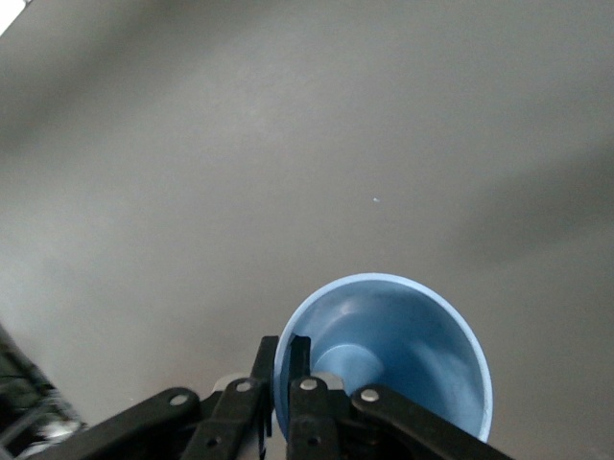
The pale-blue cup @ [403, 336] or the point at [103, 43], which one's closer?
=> pale-blue cup @ [403, 336]
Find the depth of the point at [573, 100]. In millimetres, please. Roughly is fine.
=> 401
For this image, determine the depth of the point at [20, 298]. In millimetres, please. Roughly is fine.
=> 802
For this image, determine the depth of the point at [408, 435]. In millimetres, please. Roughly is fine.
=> 95
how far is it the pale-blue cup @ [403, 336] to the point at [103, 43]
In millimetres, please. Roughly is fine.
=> 581
